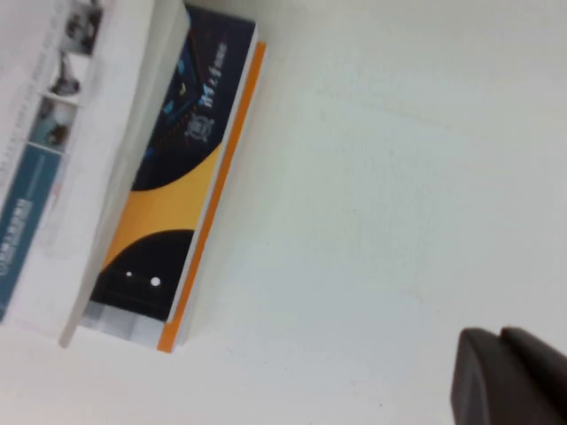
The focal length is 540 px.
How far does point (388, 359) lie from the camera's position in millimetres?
331

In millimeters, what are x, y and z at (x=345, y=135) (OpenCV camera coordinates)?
(42, -57, 348)

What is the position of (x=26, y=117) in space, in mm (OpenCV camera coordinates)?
(-135, -56, 286)

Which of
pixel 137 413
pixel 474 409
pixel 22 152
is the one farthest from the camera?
pixel 137 413

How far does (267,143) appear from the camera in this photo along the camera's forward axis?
1.139 ft

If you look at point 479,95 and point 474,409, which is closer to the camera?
point 474,409

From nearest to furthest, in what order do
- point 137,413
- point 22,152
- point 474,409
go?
point 474,409 → point 22,152 → point 137,413

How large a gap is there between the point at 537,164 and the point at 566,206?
0.106 feet

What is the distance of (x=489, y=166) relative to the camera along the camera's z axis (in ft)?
1.137

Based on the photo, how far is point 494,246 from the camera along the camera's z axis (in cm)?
34.0

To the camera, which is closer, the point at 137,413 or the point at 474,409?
the point at 474,409

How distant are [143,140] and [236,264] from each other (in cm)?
9.6

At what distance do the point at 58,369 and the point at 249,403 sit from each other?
117 mm

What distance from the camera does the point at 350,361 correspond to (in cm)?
33.0

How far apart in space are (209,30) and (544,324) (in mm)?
266

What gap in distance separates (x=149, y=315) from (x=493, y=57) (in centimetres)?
27.1

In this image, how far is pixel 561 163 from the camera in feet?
1.138

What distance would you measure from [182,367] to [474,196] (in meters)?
0.212

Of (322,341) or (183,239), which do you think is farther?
(322,341)

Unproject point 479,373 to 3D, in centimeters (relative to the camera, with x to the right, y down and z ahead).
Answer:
(3.6, 2.7, 9.8)

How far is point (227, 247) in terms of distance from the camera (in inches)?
13.34

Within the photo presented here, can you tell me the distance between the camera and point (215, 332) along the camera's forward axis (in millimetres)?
332

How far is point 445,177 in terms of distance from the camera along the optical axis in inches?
13.59
